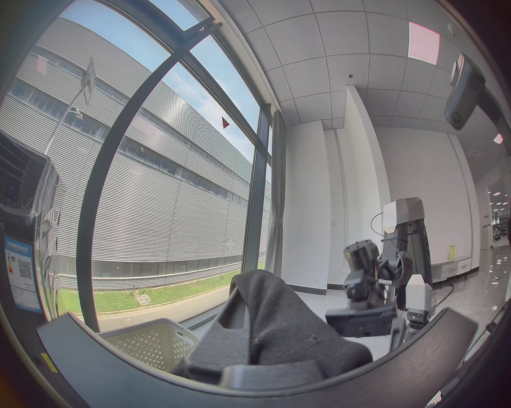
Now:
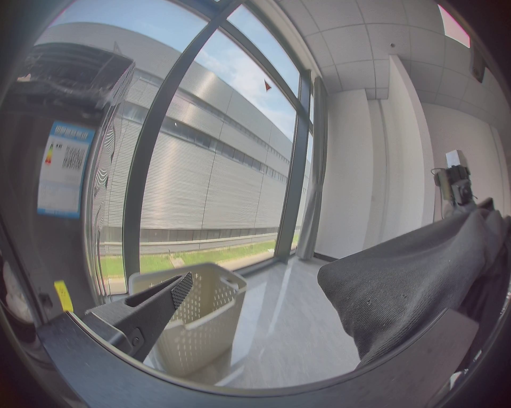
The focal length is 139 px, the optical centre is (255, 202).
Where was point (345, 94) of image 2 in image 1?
[302, 126]
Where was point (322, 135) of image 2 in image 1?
[280, 168]
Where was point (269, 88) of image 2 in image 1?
[227, 124]
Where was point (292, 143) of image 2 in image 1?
[251, 177]
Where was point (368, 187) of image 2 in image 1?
[328, 214]
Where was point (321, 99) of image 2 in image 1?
[280, 132]
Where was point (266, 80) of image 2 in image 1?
[223, 117]
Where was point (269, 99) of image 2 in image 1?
[226, 136]
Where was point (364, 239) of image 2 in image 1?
[329, 264]
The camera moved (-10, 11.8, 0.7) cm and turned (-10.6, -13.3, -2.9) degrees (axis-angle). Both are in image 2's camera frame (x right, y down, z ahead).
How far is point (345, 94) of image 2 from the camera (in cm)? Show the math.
Match in image 1: (302, 126)
Lens distortion: too large to triangulate
Depth ≈ 172.3 cm
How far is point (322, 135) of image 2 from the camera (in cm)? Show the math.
Match in image 1: (280, 168)
Lens distortion: too large to triangulate
Depth ≈ 164.6 cm
